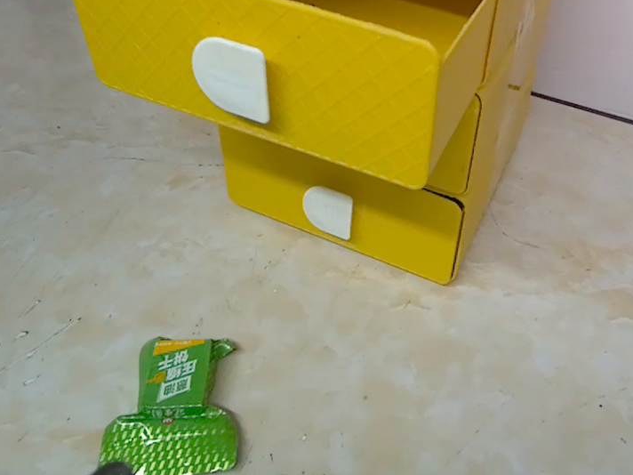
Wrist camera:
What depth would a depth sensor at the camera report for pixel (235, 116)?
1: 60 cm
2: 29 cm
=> 2
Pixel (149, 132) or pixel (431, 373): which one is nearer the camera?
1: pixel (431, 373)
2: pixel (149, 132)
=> 1
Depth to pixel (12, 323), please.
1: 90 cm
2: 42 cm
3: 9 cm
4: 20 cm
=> 2
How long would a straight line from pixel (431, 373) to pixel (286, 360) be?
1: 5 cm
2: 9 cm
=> 2
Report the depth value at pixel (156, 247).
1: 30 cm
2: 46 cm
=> 2
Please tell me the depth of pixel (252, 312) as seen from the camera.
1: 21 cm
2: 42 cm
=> 2
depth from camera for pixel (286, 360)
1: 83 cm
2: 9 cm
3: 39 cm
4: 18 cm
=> 3
